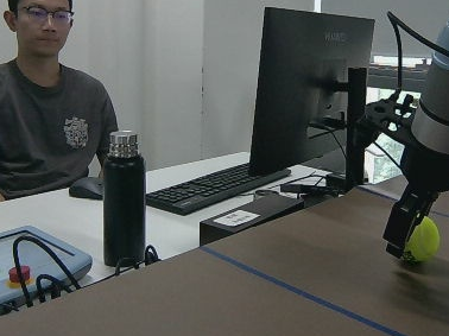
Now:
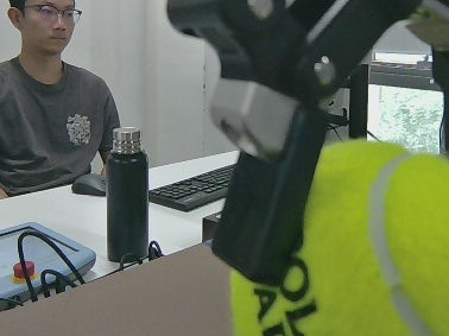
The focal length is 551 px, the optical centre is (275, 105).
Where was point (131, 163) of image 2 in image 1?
[128, 166]
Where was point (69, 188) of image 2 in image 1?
[66, 191]
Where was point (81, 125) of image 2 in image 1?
[78, 127]
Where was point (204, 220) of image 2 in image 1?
[201, 224]
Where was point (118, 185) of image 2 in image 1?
[114, 189]
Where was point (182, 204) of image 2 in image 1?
[179, 208]
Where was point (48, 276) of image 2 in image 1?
[43, 280]
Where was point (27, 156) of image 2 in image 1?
[24, 158]
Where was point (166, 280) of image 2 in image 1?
[163, 286]
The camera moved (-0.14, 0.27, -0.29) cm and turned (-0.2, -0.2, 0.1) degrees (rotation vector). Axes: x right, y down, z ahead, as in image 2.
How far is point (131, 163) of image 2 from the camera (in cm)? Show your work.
Match in image 1: (128, 166)
Lens distortion: small
With the camera's turn undone = (128, 166) rotated by (0.2, 0.2, -0.1) degrees = (130, 164)
Disparity in x = 130 - 131 = -1 px, too small to triangulate
Depth ~ 92.4 cm
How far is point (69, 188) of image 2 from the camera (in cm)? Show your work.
Match in image 1: (66, 191)
Lens distortion: small
With the camera's turn undone = (66, 191) rotated by (0.2, 0.2, -0.1) degrees = (68, 189)
Disparity in x = 68 - 69 = -1 px, too small to triangulate
Depth ~ 134.5 cm
